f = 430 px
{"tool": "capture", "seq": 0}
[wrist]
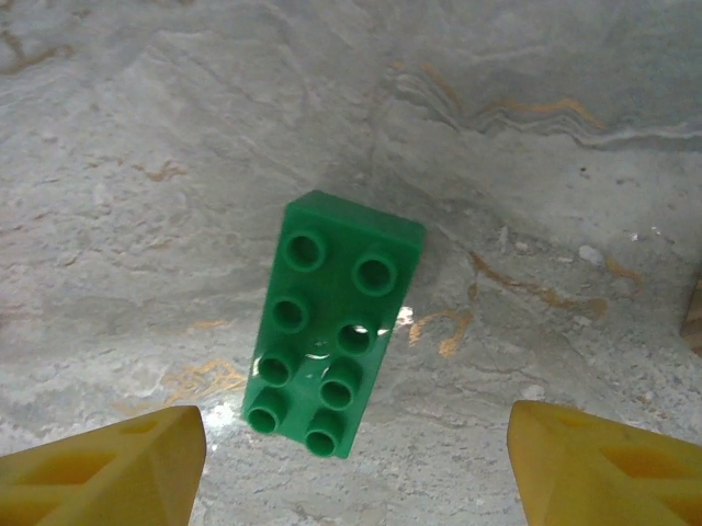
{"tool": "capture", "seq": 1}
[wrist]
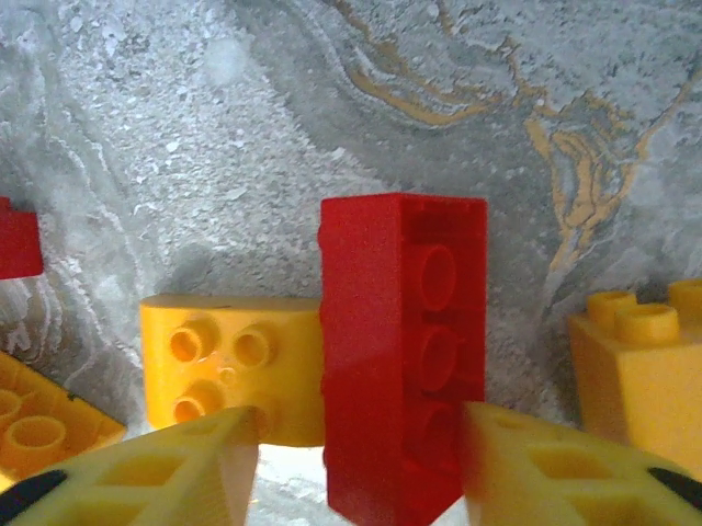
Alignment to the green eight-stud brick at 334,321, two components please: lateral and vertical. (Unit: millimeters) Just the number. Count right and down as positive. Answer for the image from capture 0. [-5, -15]
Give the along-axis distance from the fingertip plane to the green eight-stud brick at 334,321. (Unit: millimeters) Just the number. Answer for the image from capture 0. 18
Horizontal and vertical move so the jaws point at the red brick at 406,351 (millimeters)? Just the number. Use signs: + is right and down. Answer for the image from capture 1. [+8, -26]
